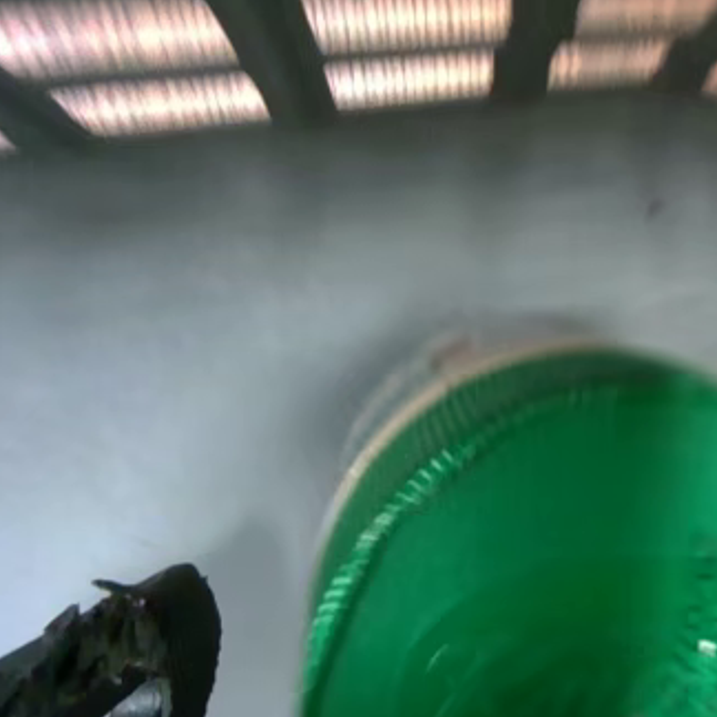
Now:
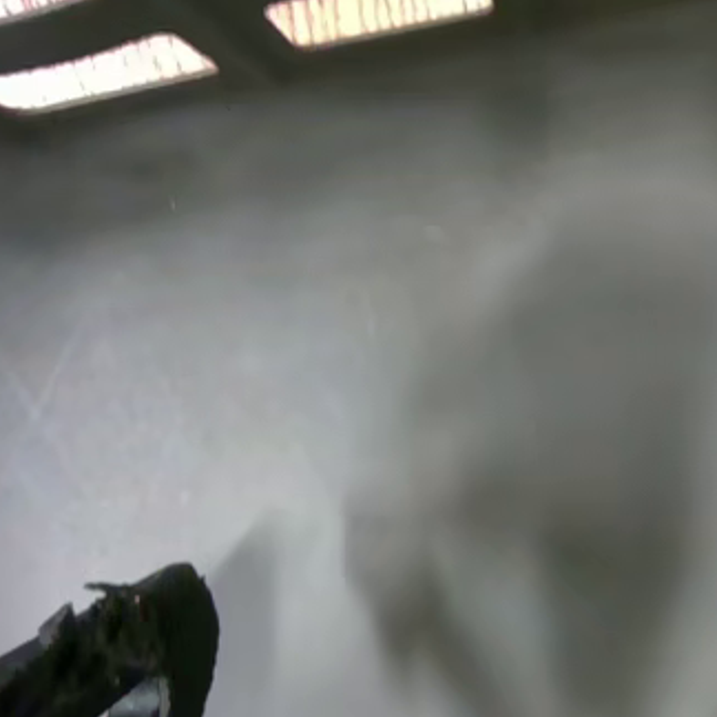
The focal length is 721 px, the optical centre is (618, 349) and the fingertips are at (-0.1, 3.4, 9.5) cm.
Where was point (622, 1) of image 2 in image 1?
[384, 115]
